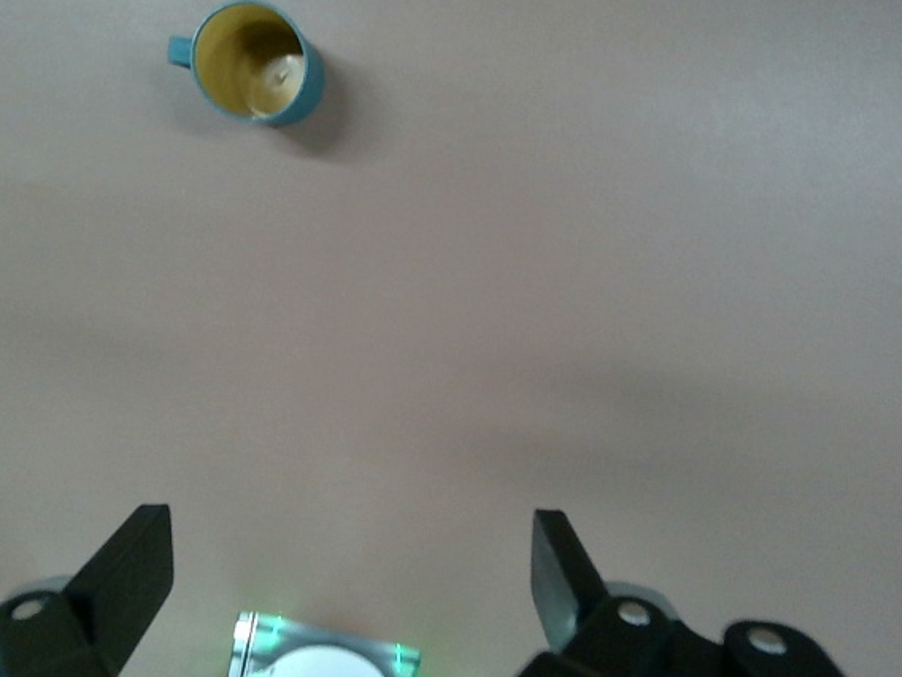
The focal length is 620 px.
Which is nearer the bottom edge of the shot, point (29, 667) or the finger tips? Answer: Point (29, 667) is closer to the bottom edge than the finger tips.
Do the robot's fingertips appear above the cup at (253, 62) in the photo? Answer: No.
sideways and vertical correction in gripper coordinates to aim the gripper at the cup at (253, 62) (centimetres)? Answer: It's 10.6 cm to the left and 21.4 cm up in the gripper's frame.
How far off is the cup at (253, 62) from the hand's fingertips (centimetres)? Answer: 44.4 cm from the fingertips.
